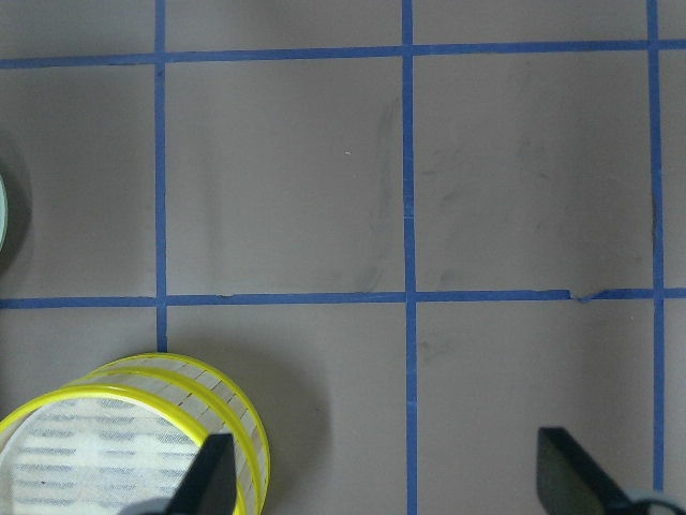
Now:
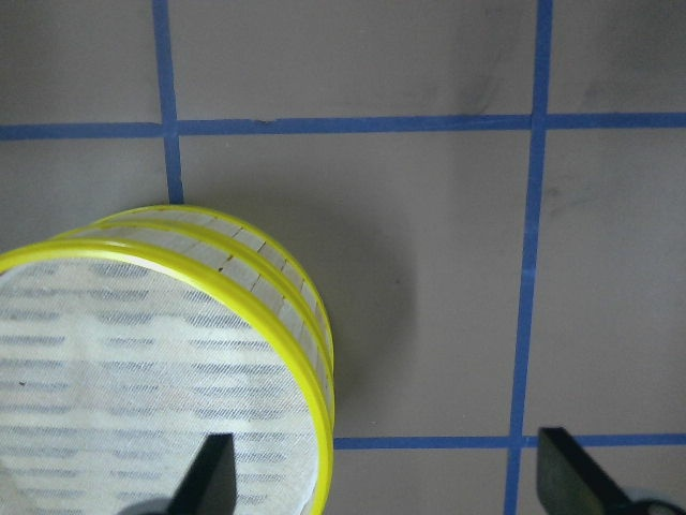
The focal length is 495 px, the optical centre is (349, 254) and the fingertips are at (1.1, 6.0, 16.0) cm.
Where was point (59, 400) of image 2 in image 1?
[66, 495]
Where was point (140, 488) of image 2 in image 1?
out of view
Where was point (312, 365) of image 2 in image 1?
[237, 470]
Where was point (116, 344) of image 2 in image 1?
[109, 455]
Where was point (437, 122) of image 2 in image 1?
[342, 297]
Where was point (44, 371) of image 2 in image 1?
[59, 473]
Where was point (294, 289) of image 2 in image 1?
[234, 416]
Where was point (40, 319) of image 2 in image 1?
[61, 436]
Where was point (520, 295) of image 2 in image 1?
[407, 421]
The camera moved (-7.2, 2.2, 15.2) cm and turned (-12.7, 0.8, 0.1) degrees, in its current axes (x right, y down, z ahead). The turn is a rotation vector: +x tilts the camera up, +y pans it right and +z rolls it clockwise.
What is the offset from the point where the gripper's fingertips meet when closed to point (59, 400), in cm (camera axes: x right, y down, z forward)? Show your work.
Match in image 1: (66, 495)
Lens distortion: small, but there's too little parallax to triangulate reliably
Depth by eye ≈ 27.8 cm
Right of the camera = (x − centre x) × depth ÷ focal length = (59 − 349) × 27.8 ÷ 495 = -16.3 cm
Down from the camera = (y − centre y) × depth ÷ focal length = (400 − 254) × 27.8 ÷ 495 = 8.2 cm
From the fingertips = (right, down, depth) − fingertips = (-16.3, 8.2, 27.8) − (1.1, 6.0, 16.0) = (-17.4, 2.2, 11.8) cm
Between the fingers? no
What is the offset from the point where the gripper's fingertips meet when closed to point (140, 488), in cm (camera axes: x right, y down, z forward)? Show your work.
Match in image 1: out of view, so can't triangulate
Depth by eye ≈ 29.0 cm
Right of the camera = (x − centre x) × depth ÷ focal length = (140 − 349) × 29.0 ÷ 495 = -12.2 cm
Down from the camera = (y − centre y) × depth ÷ focal length = (488 − 254) × 29.0 ÷ 495 = 13.7 cm
From the fingertips = (right, down, depth) − fingertips = (-12.2, 13.7, 29.0) − (1.1, 6.0, 16.0) = (-13.3, 7.7, 13.0) cm
Between the fingers? no
